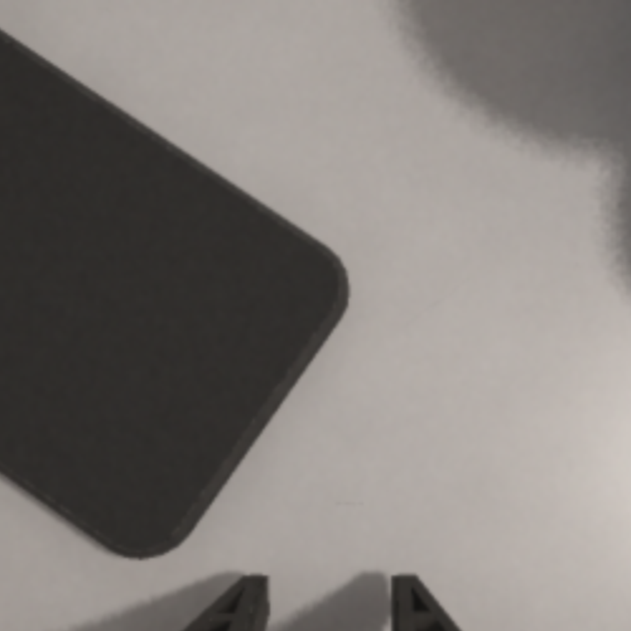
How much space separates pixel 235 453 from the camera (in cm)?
16.7

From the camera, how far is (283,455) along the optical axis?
17.4 centimetres

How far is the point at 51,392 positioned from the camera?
17.1 cm

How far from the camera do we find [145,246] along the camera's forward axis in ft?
0.577

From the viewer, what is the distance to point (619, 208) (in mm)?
180

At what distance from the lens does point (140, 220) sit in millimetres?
177

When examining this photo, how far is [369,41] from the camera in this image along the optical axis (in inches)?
7.52

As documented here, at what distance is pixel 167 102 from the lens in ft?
0.627
